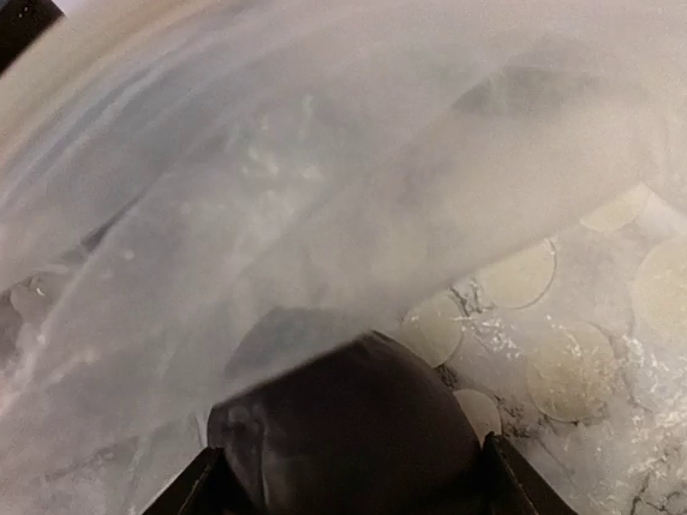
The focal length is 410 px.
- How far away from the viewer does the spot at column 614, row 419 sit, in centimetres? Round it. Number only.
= 9
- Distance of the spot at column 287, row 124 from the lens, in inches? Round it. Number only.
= 7
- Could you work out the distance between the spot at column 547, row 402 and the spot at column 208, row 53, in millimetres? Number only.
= 204
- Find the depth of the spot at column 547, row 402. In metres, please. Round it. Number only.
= 0.11
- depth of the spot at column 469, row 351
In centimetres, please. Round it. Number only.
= 14
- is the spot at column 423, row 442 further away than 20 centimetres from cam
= nope
